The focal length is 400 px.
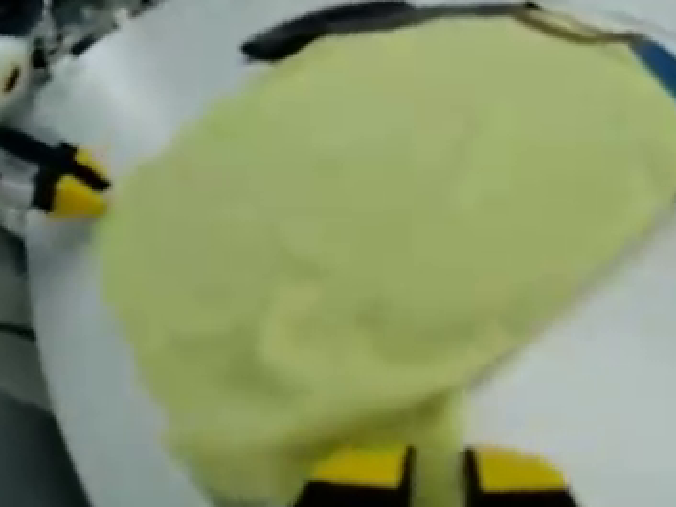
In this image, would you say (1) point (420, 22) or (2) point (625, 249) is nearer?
(2) point (625, 249)

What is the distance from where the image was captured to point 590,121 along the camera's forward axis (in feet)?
0.617

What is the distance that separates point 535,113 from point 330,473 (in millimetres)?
213

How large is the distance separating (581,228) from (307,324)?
0.124 metres

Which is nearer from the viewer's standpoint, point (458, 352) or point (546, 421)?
point (546, 421)

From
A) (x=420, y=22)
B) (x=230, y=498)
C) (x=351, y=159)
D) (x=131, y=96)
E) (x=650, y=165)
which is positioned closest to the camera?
(x=230, y=498)

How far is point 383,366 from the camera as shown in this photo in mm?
141

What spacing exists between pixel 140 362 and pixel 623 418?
209 millimetres

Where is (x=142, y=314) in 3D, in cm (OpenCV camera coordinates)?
(-10.7, 3.2, 19.8)

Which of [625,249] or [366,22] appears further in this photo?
[366,22]

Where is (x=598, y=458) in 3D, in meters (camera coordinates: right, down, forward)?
(0.080, 0.068, 0.097)

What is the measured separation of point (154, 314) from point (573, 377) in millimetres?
195

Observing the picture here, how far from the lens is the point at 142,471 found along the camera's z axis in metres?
0.143

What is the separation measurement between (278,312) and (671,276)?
169 millimetres

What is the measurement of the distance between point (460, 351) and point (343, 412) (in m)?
0.047

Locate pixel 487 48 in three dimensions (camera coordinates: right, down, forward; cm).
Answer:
(10.9, -16.3, 26.9)

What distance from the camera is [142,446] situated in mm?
150

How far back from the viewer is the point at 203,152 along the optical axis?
28.2 cm

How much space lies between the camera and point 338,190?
0.683ft

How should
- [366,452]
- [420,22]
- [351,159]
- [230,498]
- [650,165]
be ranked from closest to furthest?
[366,452] → [230,498] → [650,165] → [351,159] → [420,22]

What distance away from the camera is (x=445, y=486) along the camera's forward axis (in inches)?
4.02

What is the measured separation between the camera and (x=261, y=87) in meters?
0.317

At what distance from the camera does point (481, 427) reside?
11.8 cm
